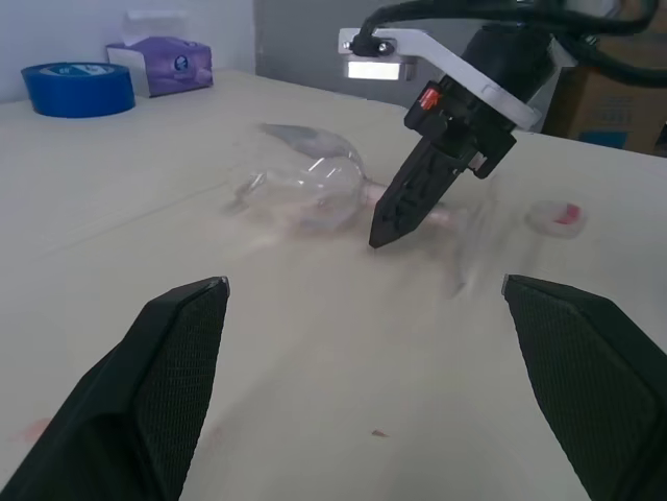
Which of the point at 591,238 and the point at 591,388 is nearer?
the point at 591,388

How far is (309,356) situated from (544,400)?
12.2 centimetres

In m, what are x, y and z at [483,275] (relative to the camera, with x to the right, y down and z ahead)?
(0.092, 0.014, 0.252)

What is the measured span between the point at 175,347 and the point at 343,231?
219 mm

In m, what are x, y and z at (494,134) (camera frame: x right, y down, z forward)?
(0.089, -0.066, 0.228)

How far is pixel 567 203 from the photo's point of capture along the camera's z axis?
1.147 ft

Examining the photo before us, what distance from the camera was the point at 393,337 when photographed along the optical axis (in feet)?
0.67

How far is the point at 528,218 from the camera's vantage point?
1.051 ft

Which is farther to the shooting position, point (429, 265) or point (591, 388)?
point (429, 265)

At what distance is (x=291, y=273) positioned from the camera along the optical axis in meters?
0.24

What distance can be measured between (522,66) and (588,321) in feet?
0.59

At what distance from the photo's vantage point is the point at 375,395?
6.87 inches

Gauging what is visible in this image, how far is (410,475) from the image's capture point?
144 mm

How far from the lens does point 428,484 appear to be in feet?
0.46

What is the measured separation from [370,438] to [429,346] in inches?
2.43

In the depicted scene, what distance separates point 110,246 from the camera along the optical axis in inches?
10.27

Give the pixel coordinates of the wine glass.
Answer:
(309,189)

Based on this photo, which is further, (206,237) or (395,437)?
(206,237)
